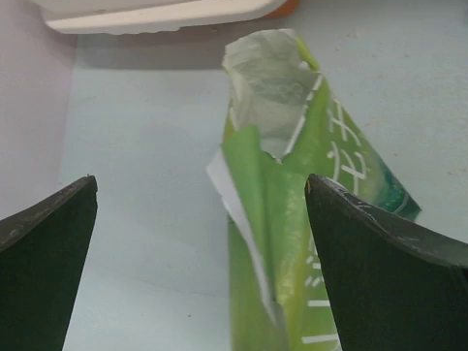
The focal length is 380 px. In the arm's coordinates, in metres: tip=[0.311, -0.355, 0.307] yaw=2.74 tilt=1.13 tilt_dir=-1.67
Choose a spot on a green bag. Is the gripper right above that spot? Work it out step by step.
Green bag: at (286, 146)
Spot straight below the gripper: (233, 176)
Error right in the picture ≈ 0.002 m
Error up in the picture ≈ 0.018 m
Picture right, in the arm's axes = (cos(yaw), sin(yaw)) = (cos(2.74), sin(2.74)) = (-0.920, 0.391)
Picture up, in the arm's axes = (-sin(yaw), cos(yaw)) = (-0.391, -0.920)
Move = error right · picture right + error up · picture up = 0.002 · (-0.920, 0.391) + 0.018 · (-0.391, -0.920) = (-0.009, -0.016) m
New position = tip + move = (0.311, -0.355) + (-0.009, -0.016) = (0.302, -0.371) m
Distance to move = √((-0.009)² + (-0.016)²) = 0.018 m
Lined up (within 0.02 m)? 0.018 < 0.02, so yes
